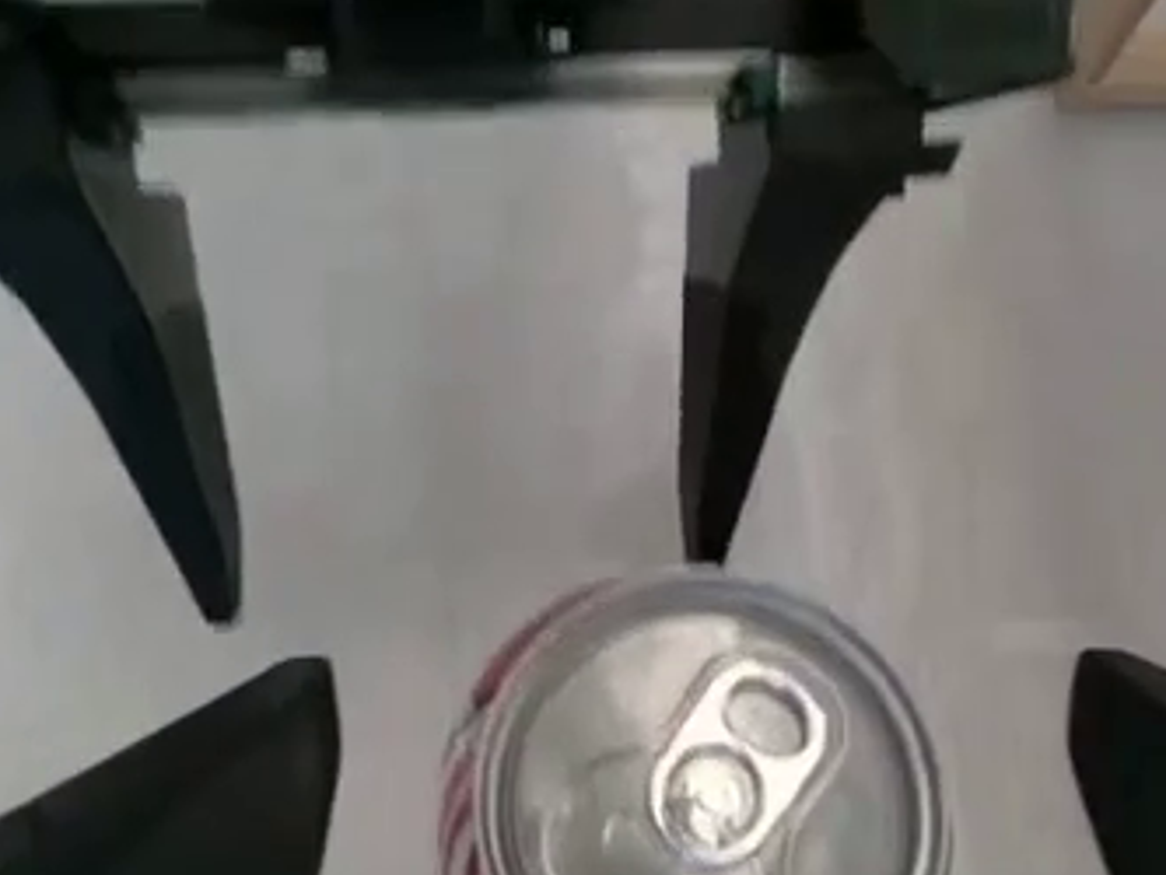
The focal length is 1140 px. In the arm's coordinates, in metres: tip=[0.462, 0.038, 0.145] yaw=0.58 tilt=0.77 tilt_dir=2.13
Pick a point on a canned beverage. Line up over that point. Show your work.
Canned beverage: at (695, 820)
Going straight down, the gripper lands at: (698, 760)
Offset right in the picture ≈ -0.001 m
Offset up in the picture ≈ -0.007 m
Picture right, in the arm's axes = (cos(yaw), sin(yaw)) = (cos(0.58), sin(0.58)) = (0.836, 0.548)
Picture up, in the arm's axes = (-sin(yaw), cos(yaw)) = (-0.548, 0.836)
Move = offset right × picture right + offset up × picture up = -0.001 × (0.836, 0.548) + (-0.007) × (-0.548, 0.836) = (0.003, -0.006) m
Goal = tip + move = (0.462, 0.038) + (0.003, -0.006) = (0.465, 0.032) m
Length of the move = √(0.003² + (-0.006)²) = 0.007 m
Lined up to begin with (within 0.02 m)? 0.007 < 0.02, so yes
